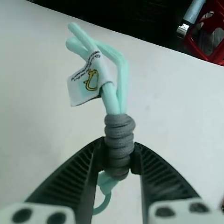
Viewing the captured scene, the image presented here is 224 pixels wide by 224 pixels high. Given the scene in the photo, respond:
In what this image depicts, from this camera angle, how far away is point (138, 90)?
406 mm

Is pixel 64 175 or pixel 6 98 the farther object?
pixel 6 98

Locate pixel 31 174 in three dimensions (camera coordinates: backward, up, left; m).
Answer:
(-0.334, -0.095, 0.123)

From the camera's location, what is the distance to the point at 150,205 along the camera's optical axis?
7.9 cm

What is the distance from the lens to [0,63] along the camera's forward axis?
39.4 cm

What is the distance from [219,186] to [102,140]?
1.049 feet

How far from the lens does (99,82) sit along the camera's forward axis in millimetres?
126

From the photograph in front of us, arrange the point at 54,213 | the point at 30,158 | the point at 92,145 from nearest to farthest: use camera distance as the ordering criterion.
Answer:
the point at 54,213 → the point at 92,145 → the point at 30,158

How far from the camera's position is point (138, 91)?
0.41 meters

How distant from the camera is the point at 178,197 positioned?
0.08 meters

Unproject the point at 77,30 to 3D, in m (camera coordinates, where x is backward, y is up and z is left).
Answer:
(-0.151, 0.057, 0.024)

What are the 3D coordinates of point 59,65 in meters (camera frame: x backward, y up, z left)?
(-0.406, 0.088, 0.098)

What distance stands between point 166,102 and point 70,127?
186 millimetres

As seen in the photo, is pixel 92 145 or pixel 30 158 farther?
pixel 30 158

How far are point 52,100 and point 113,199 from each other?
0.648 ft

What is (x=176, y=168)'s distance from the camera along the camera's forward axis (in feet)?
1.18

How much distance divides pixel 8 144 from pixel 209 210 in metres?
0.34

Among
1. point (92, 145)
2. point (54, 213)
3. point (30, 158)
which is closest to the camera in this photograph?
point (54, 213)

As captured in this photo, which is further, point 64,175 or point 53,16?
point 53,16

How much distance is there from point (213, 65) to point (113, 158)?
41.1cm

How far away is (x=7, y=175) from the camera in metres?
0.33

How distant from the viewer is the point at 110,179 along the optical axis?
0.14m

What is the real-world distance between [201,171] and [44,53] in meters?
0.36
